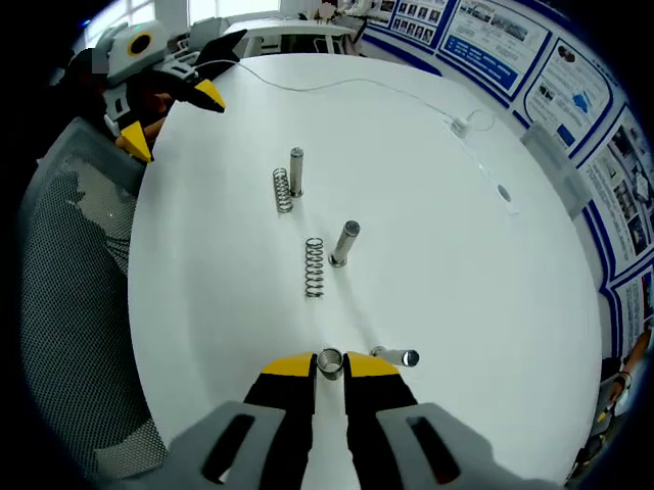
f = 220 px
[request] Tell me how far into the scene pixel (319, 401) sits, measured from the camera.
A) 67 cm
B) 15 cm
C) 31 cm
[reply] B
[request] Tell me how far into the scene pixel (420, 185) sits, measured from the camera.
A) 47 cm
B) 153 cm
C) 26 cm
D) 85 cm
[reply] C
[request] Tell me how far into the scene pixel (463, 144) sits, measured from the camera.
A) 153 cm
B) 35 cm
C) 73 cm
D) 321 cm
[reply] B
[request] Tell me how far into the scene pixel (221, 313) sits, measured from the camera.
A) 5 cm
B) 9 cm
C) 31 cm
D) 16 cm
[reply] D
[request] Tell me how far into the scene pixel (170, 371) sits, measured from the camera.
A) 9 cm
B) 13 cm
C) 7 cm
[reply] B
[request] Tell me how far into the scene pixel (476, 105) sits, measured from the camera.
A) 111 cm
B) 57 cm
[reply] B
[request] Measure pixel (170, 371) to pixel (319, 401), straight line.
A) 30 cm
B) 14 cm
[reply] B
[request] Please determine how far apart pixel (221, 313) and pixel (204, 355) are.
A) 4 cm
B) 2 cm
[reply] A
